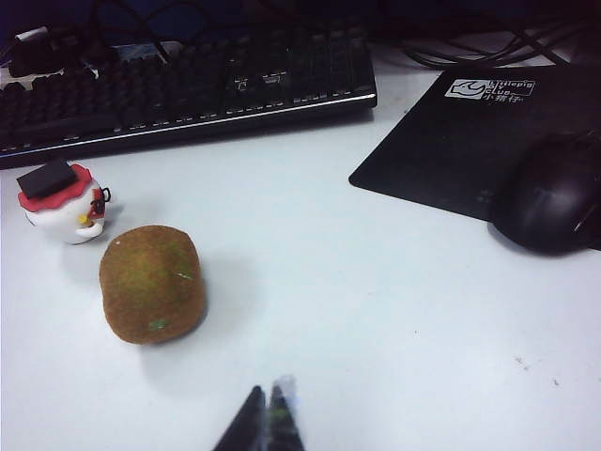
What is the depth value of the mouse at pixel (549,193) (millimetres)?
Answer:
249 mm from the camera.
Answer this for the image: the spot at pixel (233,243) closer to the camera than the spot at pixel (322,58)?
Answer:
yes
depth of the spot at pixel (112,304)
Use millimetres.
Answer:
Approximately 227 mm.
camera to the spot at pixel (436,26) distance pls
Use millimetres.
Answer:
About 523 mm.
